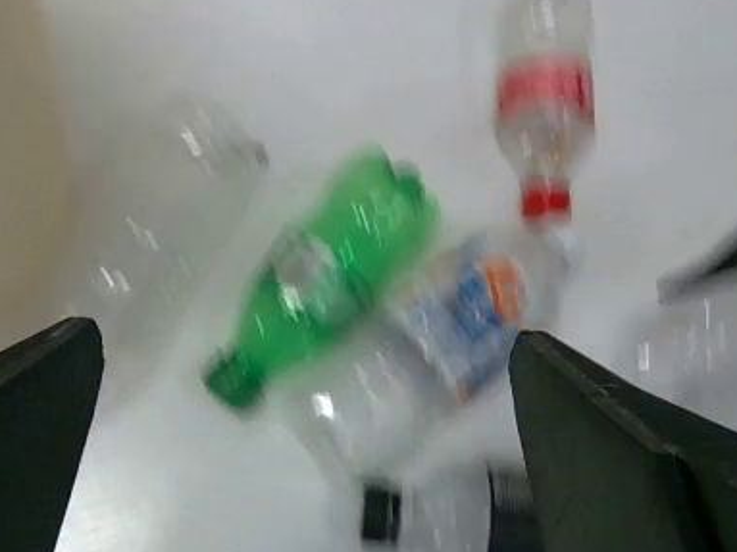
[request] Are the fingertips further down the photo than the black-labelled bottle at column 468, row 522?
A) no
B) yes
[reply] A
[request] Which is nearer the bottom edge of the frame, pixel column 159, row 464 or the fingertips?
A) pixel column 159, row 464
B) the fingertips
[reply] A
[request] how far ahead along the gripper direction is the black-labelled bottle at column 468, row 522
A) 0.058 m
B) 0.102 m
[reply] A
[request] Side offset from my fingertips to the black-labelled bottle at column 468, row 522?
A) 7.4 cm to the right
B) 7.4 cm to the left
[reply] A
